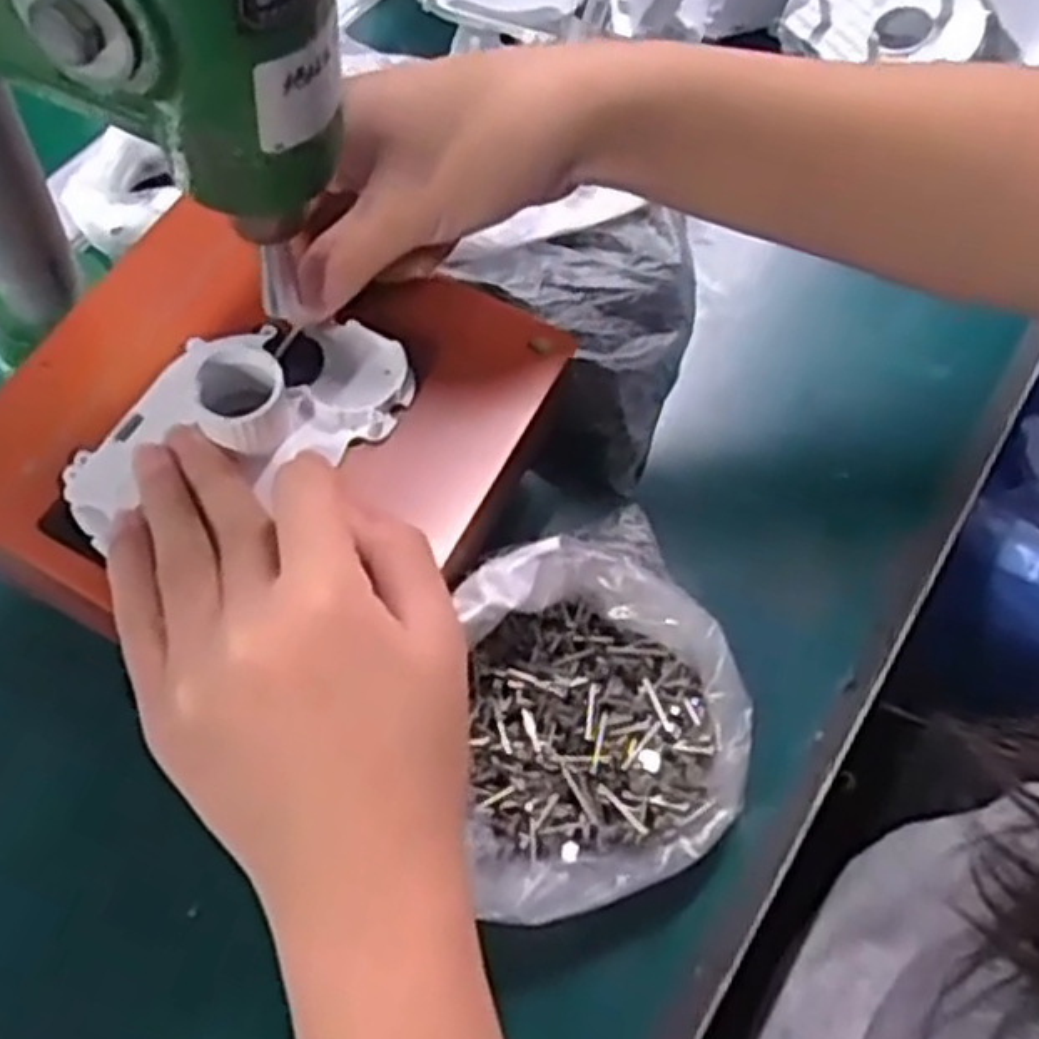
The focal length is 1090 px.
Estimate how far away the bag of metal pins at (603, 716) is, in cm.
34.1
